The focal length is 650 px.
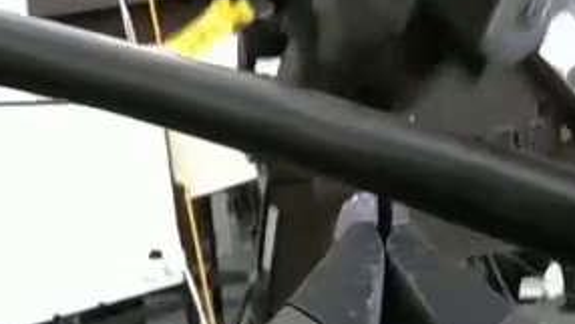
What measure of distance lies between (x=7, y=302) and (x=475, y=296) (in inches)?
108.06

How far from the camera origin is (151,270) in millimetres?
3079

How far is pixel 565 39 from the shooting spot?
0.169 m

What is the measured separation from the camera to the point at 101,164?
2921mm

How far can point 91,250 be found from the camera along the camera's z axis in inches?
112.22

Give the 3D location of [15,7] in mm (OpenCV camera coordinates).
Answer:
(-1329, -760, 3219)

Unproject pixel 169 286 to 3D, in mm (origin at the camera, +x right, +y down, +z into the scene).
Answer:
(-550, 587, 3127)

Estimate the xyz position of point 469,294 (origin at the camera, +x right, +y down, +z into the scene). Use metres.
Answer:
(0.021, 0.016, 0.076)

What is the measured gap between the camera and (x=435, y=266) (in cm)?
8.5

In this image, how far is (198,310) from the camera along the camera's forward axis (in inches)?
115.93

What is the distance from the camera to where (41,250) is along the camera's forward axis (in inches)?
105.29

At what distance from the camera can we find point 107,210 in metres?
2.930

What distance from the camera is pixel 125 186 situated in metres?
3.004
